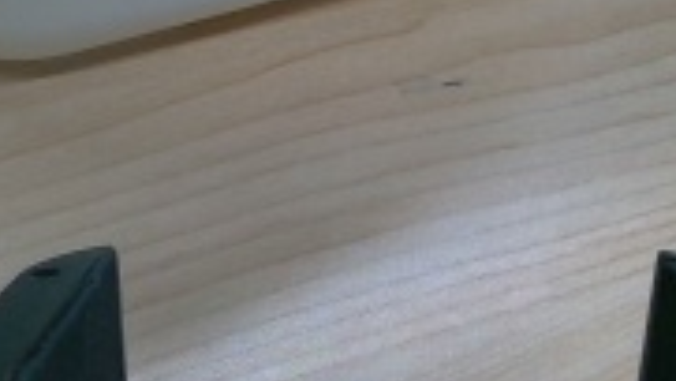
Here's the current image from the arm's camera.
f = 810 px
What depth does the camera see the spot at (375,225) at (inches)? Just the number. 6.9
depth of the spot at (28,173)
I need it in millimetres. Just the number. 166
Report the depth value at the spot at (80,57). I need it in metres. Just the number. 0.187
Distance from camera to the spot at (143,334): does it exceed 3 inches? Yep
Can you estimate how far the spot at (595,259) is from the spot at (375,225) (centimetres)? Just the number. 5.0
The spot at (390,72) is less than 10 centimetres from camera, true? Nope
